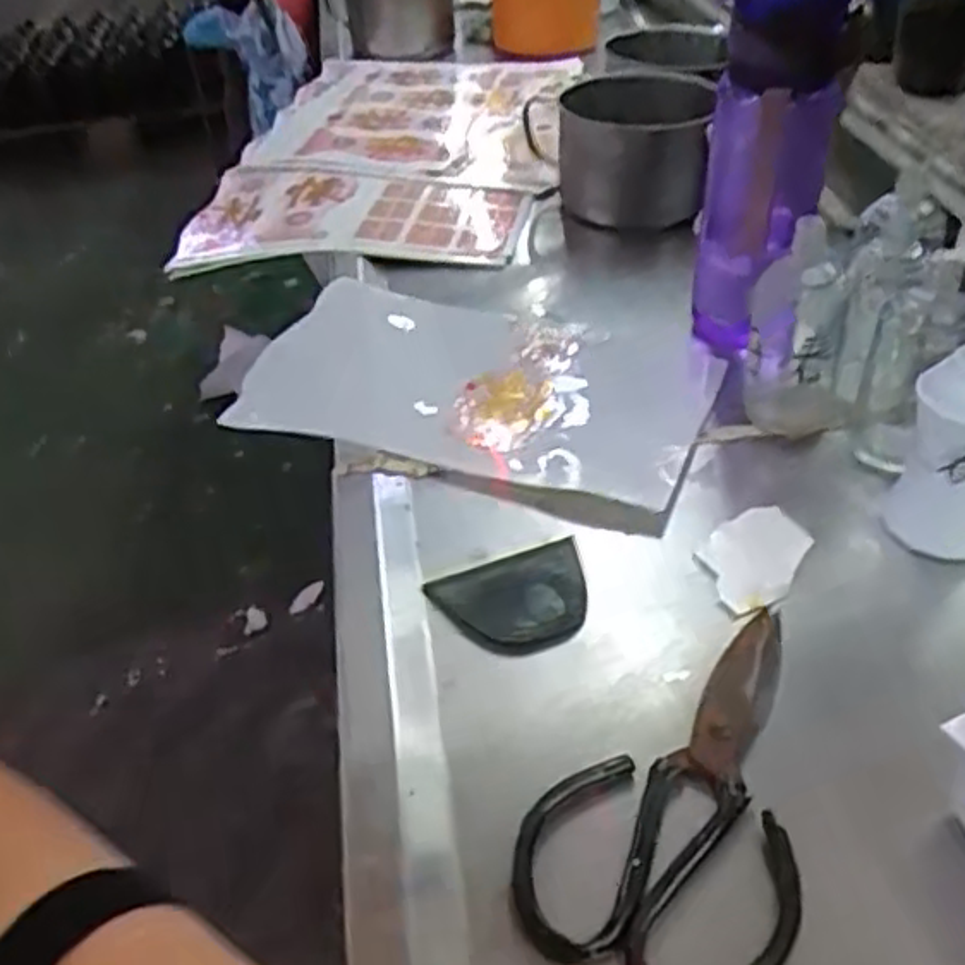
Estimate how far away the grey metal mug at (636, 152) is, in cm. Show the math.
Edges: (636, 72), (636, 231)
Actual size ≈ 13.1 cm
Size in pixels = 231 - 72 = 159 px
Focal length ≈ 990 px
Distance = focal length · actual size / size in pixels = 990 · 13.1 / 159 = 81.6 cm
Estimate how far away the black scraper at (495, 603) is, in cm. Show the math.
Edges: (428, 600), (577, 550)
Actual size ≈ 7.9 cm
Size in pixels = √((577 - 428)² + (600 - 550)²) = 157 px
Distance = focal length · actual size / size in pixels = 990 · 7.9 / 157 = 49.8 cm
